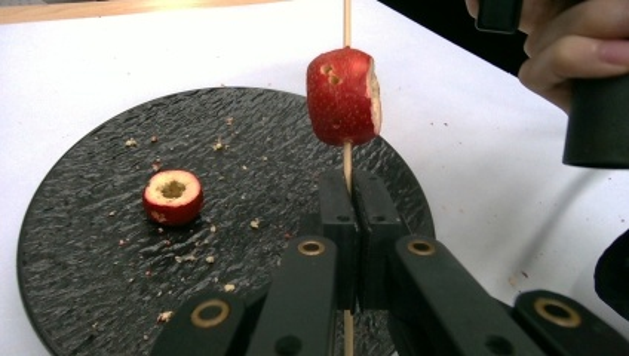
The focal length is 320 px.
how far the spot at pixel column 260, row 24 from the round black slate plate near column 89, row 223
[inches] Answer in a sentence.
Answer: Taking depth into account, the spot at pixel column 260, row 24 and the round black slate plate near column 89, row 223 are 12.4 in apart.
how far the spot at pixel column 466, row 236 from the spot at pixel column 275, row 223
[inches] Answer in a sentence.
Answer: Taking depth into account, the spot at pixel column 466, row 236 and the spot at pixel column 275, row 223 are 5.0 in apart.
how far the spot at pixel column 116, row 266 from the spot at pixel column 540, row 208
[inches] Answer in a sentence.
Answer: Taking depth into account, the spot at pixel column 116, row 266 and the spot at pixel column 540, row 208 are 11.2 in apart.
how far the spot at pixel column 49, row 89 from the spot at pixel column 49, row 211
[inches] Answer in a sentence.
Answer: Taking depth into account, the spot at pixel column 49, row 89 and the spot at pixel column 49, row 211 are 5.6 in apart.
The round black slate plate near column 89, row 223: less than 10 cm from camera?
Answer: no
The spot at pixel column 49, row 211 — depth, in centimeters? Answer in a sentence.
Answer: The range from the camera to the spot at pixel column 49, row 211 is 15.0 cm.
